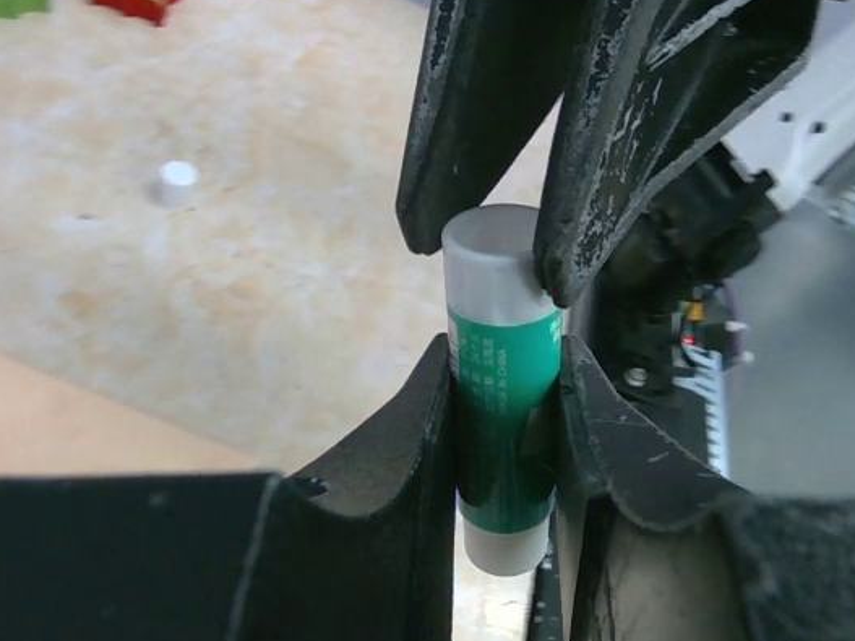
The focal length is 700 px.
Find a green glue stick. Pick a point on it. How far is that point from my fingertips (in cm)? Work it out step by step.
Where the fingertips would meet: pixel (511, 354), depth ~ 14.9 cm
Green glue stick: pixel (502, 312), depth ~ 10.7 cm
Ahead = object depth - fingertip depth = 10.7 - 14.9 = -4.2 cm
Right of the fingertips ~ -0.1 cm
Down from the fingertips ~ -1.2 cm
Distance = sqrt(ahead**2 + right**2 + down**2) = sqrt((-4.2)**2 + (-0.1)**2 + (-1.2)**2) = 4.4 cm
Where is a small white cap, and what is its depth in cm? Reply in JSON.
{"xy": [177, 172], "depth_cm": 41.5}
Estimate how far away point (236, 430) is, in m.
0.360
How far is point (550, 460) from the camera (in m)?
0.127
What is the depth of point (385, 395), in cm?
41.1
